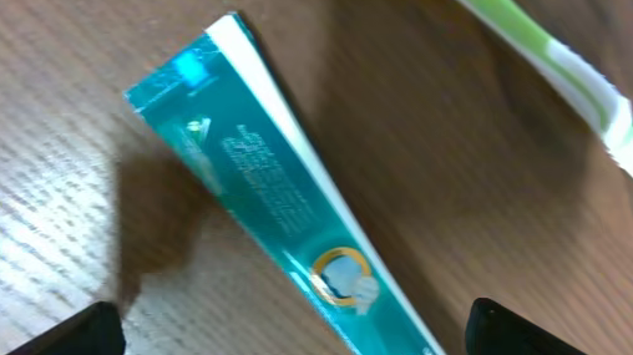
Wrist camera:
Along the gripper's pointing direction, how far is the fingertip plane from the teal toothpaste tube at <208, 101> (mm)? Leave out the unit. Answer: 25
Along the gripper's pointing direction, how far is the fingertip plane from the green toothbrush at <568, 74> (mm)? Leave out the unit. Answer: 43
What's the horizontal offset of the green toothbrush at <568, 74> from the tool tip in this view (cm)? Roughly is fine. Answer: right by 8
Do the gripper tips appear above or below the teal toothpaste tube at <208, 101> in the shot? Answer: below
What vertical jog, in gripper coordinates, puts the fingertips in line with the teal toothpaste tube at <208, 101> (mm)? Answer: up by 46
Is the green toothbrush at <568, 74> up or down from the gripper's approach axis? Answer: up
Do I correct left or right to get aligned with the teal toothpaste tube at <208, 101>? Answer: left
